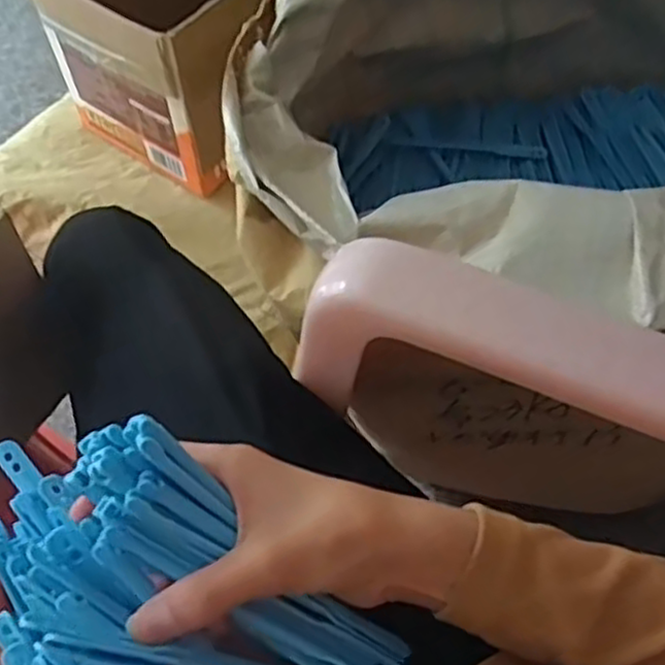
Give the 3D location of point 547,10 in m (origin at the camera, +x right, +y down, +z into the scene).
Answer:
(0.176, -0.256, 0.604)

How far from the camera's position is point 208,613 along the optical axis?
26.2 centimetres

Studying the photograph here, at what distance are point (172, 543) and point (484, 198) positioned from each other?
0.26 m

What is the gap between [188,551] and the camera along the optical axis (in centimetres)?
27.9

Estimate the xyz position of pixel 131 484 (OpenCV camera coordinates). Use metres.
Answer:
(-0.072, 0.056, 0.273)

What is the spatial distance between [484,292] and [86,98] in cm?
70.3

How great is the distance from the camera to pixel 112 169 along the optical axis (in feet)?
3.11

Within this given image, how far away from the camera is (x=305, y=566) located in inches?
10.72

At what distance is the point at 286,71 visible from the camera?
0.48 meters

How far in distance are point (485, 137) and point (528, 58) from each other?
74 mm

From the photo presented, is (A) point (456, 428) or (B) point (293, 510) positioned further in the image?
(A) point (456, 428)

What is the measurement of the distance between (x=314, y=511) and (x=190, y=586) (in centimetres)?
5.2

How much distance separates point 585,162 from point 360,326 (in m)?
0.36

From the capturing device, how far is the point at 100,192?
90.8 centimetres

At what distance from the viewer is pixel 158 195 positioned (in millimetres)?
908

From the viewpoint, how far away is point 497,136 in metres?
0.67

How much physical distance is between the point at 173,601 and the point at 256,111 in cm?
29.9

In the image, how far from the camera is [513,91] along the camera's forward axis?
675 mm

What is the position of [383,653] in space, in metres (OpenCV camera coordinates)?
(0.022, 0.137, 0.308)
